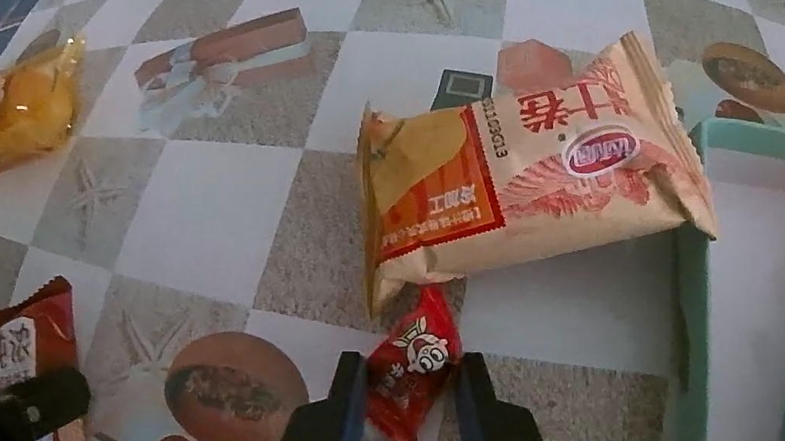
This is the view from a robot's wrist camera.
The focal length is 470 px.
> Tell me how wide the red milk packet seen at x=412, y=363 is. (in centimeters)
2.0 centimetres
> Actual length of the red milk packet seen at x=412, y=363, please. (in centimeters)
3.9 centimetres
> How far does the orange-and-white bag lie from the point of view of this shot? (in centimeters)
10.4 centimetres
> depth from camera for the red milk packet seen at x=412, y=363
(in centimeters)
11.5 centimetres
